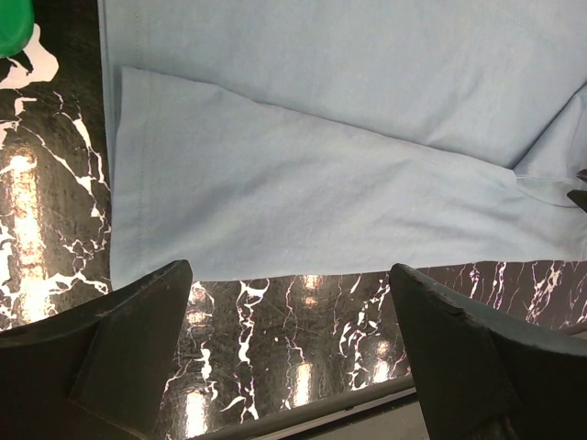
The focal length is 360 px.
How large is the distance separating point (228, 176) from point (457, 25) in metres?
0.256

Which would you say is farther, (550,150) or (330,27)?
(550,150)

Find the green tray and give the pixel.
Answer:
(14, 22)

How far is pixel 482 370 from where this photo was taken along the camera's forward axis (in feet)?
0.250

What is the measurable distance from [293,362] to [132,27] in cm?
29.6

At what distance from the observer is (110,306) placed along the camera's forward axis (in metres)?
0.091

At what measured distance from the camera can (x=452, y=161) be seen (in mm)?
362

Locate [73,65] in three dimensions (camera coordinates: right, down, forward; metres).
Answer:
(-0.129, -0.092, 0.206)

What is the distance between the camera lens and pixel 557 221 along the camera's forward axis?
0.485m

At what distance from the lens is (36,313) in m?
0.228

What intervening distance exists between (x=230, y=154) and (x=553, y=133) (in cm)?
40.7

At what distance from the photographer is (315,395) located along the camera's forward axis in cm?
36.0

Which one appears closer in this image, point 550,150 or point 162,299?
point 162,299

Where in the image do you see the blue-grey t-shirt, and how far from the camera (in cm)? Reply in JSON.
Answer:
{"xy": [321, 165], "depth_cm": 29.4}

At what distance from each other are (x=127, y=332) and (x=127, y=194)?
16.3 cm

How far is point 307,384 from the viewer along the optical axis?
1.156ft

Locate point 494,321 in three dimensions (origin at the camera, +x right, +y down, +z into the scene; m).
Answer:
(0.048, 0.024, 0.085)

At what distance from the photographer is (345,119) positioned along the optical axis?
29.7cm

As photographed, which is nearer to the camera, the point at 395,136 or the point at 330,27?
the point at 330,27
